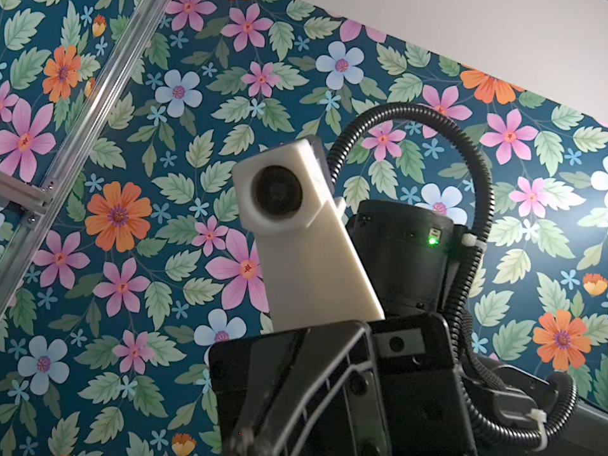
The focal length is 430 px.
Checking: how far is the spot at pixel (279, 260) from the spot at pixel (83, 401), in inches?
25.4 inches.
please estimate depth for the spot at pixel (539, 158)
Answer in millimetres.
790 millimetres.
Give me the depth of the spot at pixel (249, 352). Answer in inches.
7.3 inches.
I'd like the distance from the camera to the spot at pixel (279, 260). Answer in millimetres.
186 millimetres.
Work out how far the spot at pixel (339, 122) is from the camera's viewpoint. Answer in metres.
0.776 metres.
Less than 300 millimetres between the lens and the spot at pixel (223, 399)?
Yes.
